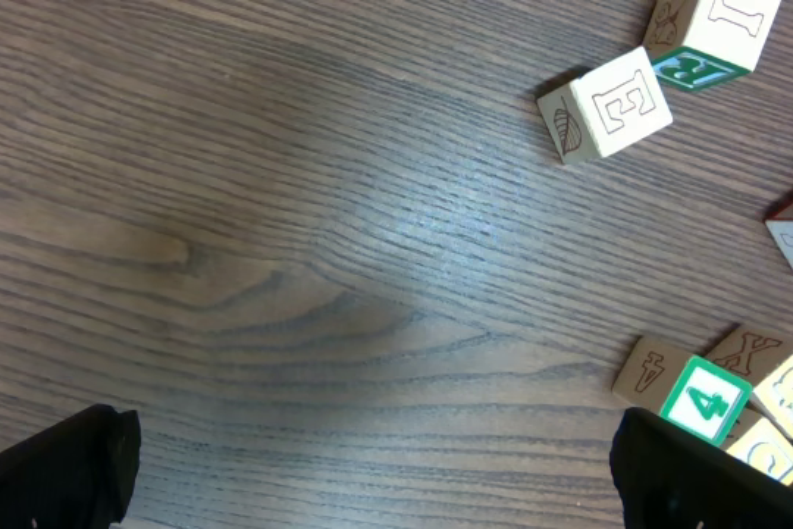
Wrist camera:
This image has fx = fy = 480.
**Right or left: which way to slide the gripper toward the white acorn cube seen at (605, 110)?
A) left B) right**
B

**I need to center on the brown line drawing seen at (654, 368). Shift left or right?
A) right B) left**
A

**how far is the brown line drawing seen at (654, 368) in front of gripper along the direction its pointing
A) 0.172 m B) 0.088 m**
B

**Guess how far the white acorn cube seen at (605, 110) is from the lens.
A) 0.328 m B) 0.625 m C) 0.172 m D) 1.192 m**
C

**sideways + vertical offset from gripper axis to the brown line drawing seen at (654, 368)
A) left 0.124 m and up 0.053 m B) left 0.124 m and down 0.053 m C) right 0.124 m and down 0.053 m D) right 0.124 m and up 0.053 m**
C

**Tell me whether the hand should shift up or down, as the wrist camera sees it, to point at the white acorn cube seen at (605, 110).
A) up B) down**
A

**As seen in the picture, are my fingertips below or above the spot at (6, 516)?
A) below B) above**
B

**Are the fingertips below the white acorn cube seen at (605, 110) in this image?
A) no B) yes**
B

